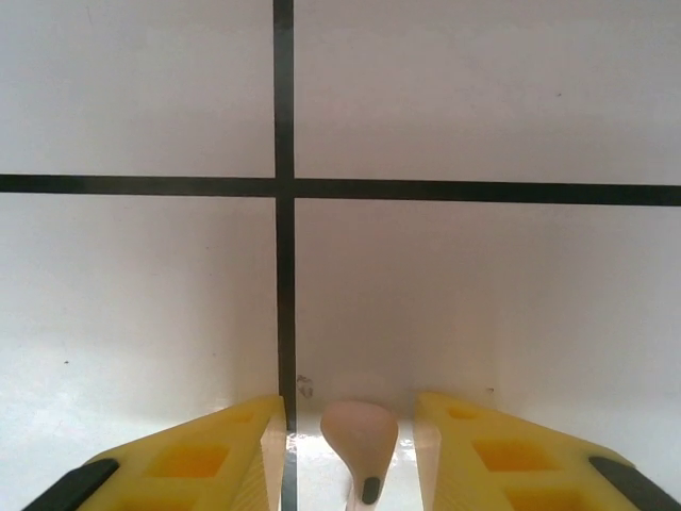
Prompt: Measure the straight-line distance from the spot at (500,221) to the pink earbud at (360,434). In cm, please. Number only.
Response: 5.4

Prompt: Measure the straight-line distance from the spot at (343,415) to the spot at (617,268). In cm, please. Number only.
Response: 6.5

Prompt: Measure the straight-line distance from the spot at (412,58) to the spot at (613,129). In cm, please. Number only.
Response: 4.0

